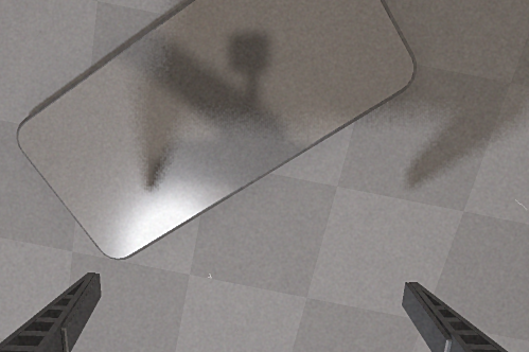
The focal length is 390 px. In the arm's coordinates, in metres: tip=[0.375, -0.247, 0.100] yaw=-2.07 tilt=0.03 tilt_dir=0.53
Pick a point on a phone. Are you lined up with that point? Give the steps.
Phone: pixel (222, 90)
Where the gripper would land: (250, 227)
Gap right in the picture ~ -0.014 m
Gap up in the picture ~ 0.064 m
Picture right, in the arm's axes = (cos(yaw), sin(yaw)) = (cos(-2.07), sin(-2.07)) = (-0.479, -0.878)
Picture up, in the arm's axes = (-sin(yaw), cos(yaw)) = (0.878, -0.479)
Move = gap right * picture right + gap up * picture up = -0.014 * (-0.479, -0.878) + 0.064 * (0.878, -0.479) = (0.063, -0.018) m
Goal = tip + move = (0.375, -0.247) + (0.063, -0.018) = (0.438, -0.265) m
Length of the move = sqrt(0.063**2 + (-0.018)**2) = 0.066 m
Lined up (within 0.02 m)? 0.066 >= 0.02, so no
